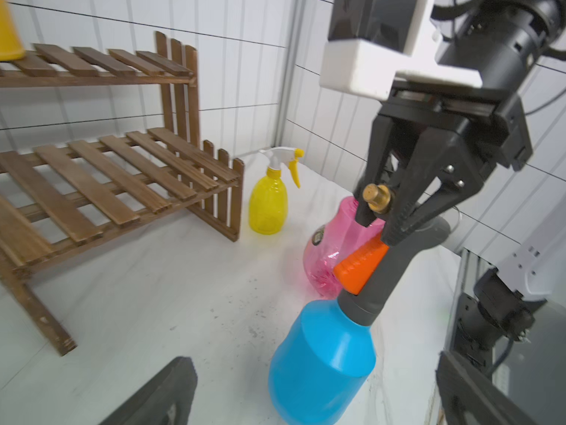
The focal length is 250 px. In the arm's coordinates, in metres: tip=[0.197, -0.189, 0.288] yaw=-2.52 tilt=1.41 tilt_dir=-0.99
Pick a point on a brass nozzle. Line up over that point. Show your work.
Brass nozzle: pixel (376, 196)
Going straight down, the gripper lands: below the picture
Error right in the picture ≈ 0.053 m
Error up in the picture ≈ 0.115 m
Picture right, in the arm's axes = (cos(yaw), sin(yaw)) = (cos(-2.52), sin(-2.52)) = (-0.813, -0.582)
Picture up, in the arm's axes = (-sin(yaw), cos(yaw)) = (0.582, -0.813)
Move = error right * picture right + error up * picture up = 0.053 * (-0.813, -0.582) + 0.115 * (0.582, -0.813) = (0.024, -0.124) m
Target = tip + move = (0.197, -0.189) + (0.024, -0.124) = (0.221, -0.313) m
Length of the move = sqrt(0.024^2 + (-0.124)^2) = 0.126 m
Lined up before moving (within 0.02 m)? 0.126 >= 0.02, so no
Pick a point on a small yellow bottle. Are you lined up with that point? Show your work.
Small yellow bottle: pixel (268, 202)
Going straight down, the gripper lands: below the picture
Error right in the picture ≈ -0.027 m
Error up in the picture ≈ 0.387 m
Picture right, in the arm's axes = (cos(yaw), sin(yaw)) = (cos(-2.52), sin(-2.52)) = (-0.813, -0.582)
Picture up, in the arm's axes = (-sin(yaw), cos(yaw)) = (0.582, -0.813)
Move = error right * picture right + error up * picture up = -0.027 * (-0.813, -0.582) + 0.387 * (0.582, -0.813) = (0.247, -0.299) m
Target = tip + move = (0.197, -0.189) + (0.247, -0.299) = (0.444, -0.488) m
Length of the move = sqrt(0.247^2 + (-0.299)^2) = 0.388 m
Lined up (within 0.02 m)? 0.388 >= 0.02, so no
